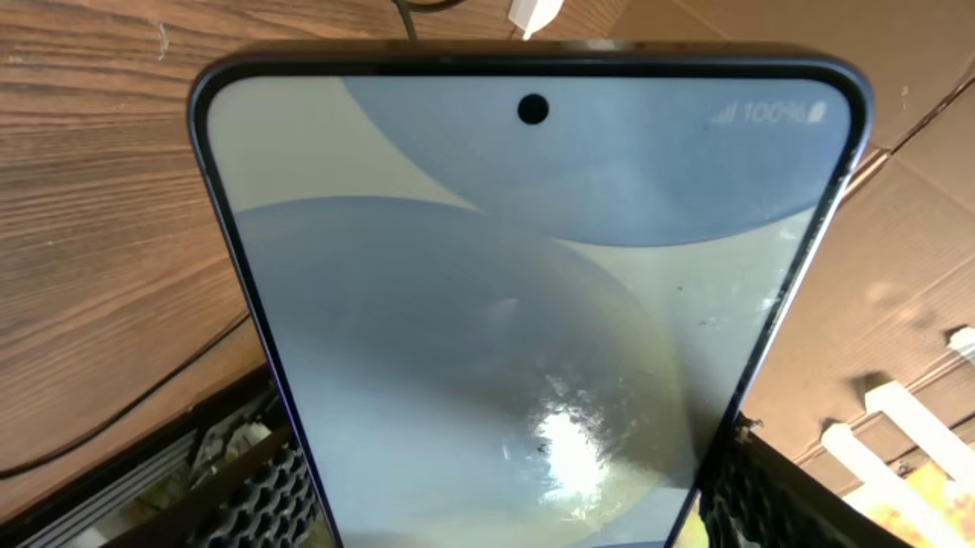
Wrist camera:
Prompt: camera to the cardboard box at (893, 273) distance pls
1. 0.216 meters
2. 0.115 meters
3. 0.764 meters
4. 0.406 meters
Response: 3. 0.764 meters

